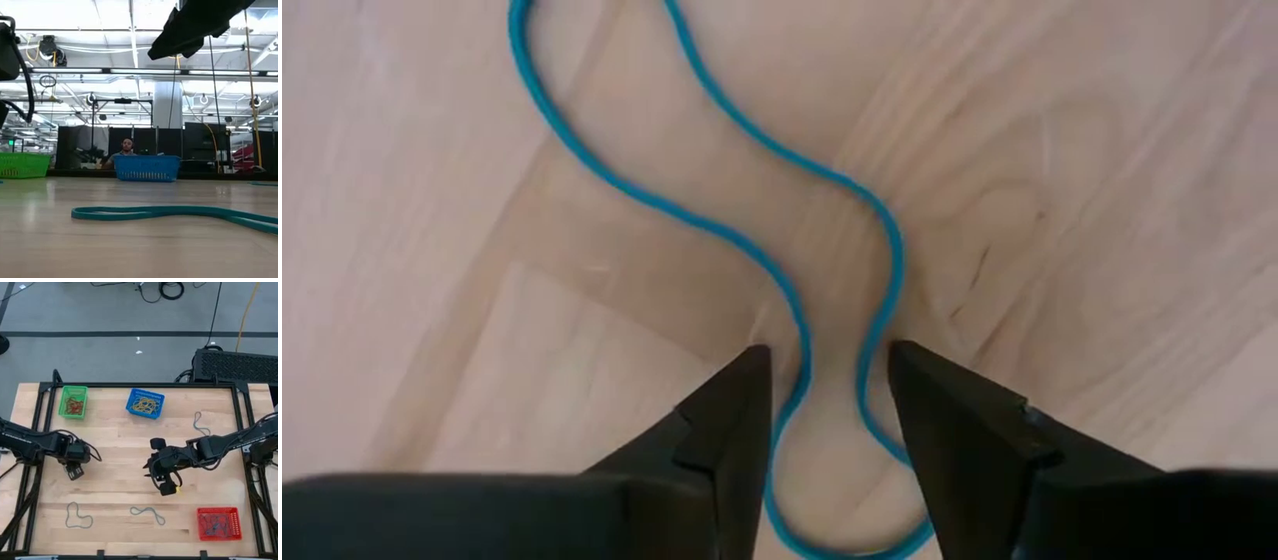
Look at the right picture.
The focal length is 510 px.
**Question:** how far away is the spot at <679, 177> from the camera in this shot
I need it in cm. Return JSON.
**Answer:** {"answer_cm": 9.1}

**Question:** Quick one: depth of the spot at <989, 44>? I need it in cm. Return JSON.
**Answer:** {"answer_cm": 8.4}

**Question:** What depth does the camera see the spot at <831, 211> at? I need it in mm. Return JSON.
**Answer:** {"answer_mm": 93}

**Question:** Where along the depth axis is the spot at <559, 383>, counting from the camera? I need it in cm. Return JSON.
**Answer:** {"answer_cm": 10.5}

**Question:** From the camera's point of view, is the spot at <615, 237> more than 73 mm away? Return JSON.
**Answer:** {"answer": true}

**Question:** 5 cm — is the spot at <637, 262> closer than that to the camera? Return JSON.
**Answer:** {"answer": false}

